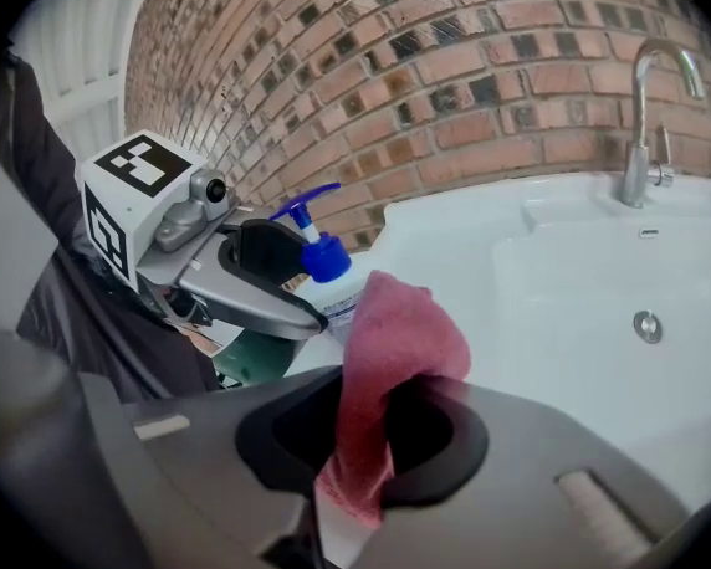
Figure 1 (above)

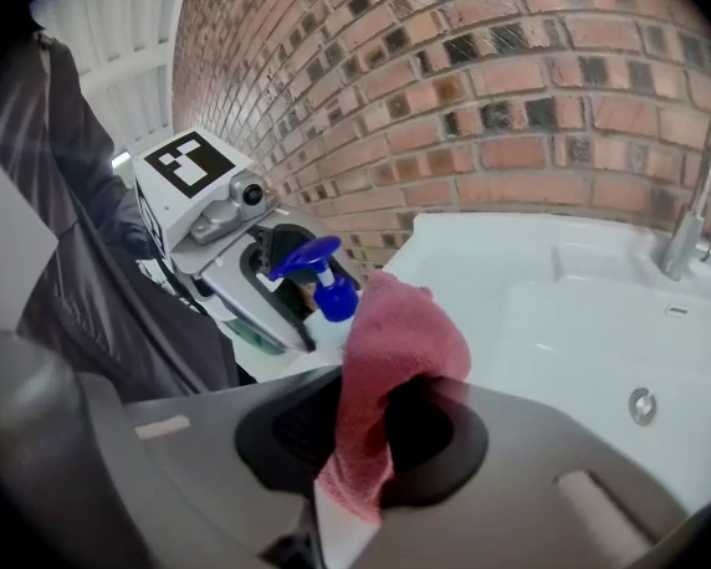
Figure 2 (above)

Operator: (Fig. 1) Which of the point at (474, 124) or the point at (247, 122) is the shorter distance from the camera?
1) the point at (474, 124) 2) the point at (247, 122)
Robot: 1
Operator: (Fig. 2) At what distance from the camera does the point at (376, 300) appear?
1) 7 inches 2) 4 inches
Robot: 2
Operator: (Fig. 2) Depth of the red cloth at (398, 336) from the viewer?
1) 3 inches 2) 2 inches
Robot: 1
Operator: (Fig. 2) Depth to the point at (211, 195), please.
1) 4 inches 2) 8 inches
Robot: 1
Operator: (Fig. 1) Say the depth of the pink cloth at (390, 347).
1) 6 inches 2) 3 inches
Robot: 2
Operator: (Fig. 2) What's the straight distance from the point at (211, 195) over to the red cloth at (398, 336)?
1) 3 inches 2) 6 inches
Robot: 2
